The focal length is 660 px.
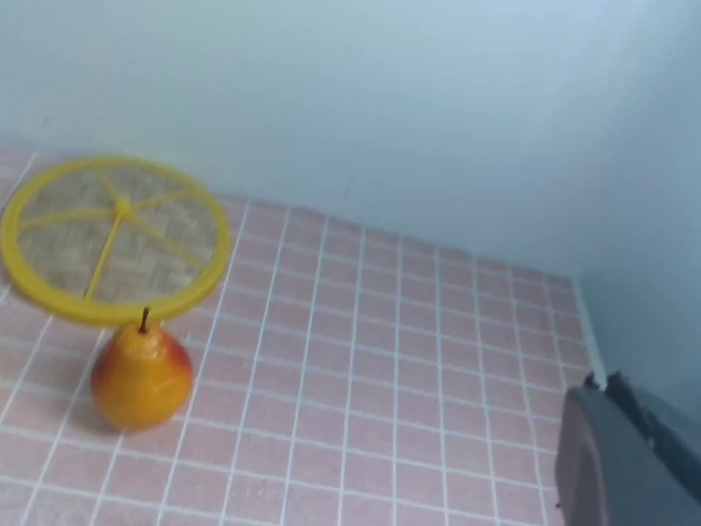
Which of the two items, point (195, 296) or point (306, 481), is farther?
point (195, 296)

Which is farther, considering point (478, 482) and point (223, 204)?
point (223, 204)

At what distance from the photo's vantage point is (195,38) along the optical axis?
665 mm

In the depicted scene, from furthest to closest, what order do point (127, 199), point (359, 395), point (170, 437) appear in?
point (127, 199) > point (359, 395) > point (170, 437)

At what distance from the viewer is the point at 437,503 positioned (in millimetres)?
583

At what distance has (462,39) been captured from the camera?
63.8 centimetres

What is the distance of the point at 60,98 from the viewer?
72.1 cm

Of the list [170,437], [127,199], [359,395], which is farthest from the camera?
[127,199]

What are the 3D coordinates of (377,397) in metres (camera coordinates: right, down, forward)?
(0.027, 0.134, 0.653)

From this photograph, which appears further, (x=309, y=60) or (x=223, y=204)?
(x=223, y=204)

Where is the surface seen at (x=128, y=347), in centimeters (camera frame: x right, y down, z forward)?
(-17.4, 6.6, 51.9)

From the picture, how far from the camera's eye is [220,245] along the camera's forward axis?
28.66 inches

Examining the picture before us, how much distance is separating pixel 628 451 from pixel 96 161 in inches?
30.02

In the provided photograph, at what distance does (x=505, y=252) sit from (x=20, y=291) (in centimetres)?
54.0

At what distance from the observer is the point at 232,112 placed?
71.7 cm

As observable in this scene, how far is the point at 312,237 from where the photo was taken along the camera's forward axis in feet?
2.639

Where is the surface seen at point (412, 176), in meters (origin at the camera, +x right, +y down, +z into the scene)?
(0.070, -0.098, 0.752)

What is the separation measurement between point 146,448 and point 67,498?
0.234ft

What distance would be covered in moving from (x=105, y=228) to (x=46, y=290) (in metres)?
0.102

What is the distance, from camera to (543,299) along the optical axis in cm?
78.6

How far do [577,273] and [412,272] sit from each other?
211 mm

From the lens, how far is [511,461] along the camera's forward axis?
62.4 cm

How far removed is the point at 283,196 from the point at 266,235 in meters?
0.051
